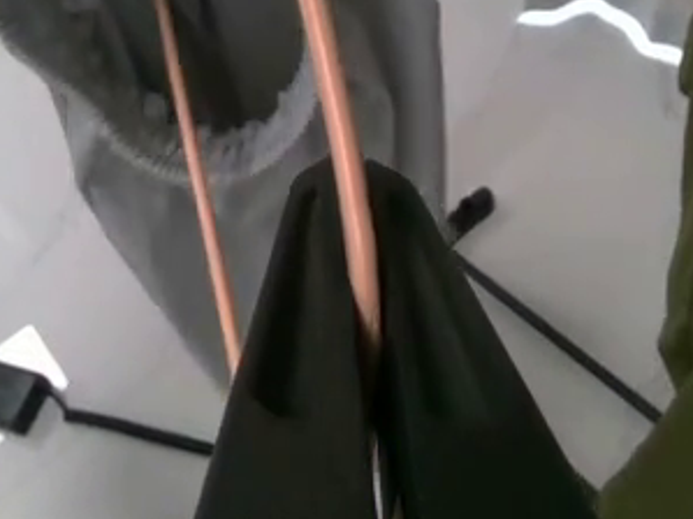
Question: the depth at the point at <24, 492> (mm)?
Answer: Roughly 1134mm

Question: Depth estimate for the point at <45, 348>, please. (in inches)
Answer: Roughly 50in

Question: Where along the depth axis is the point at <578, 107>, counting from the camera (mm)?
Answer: Roughly 1395mm

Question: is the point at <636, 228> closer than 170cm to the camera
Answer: Yes

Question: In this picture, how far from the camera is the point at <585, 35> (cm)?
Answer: Roughly 148cm

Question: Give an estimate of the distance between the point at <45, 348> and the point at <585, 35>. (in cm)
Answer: Roughly 117cm

